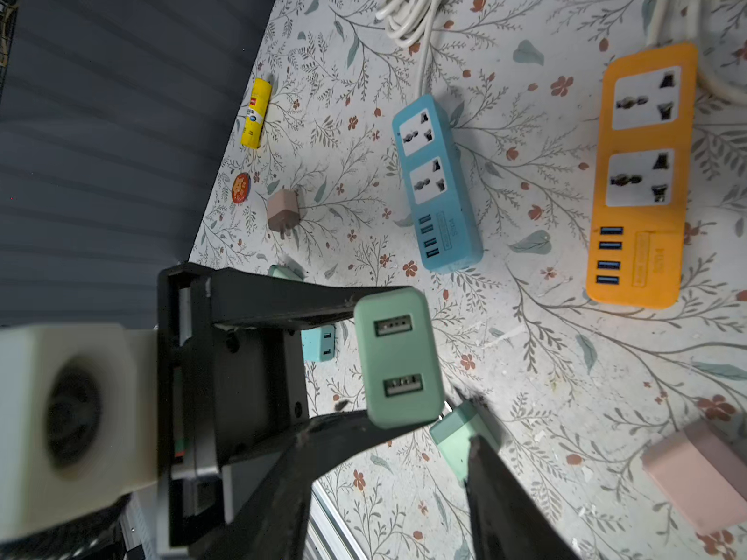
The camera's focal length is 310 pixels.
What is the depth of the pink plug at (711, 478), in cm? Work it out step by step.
True size ≈ 4.5 cm
Edges: (676, 509), (739, 454)
Apparent size = √((739 - 676)² + (509 - 454)²) = 84 px
Distance = focal length × true size / apparent size = 310 × 4.5 / 84 = 16.6 cm
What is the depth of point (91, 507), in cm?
7.5
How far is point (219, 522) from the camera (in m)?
0.116
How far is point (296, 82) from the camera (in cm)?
47.2
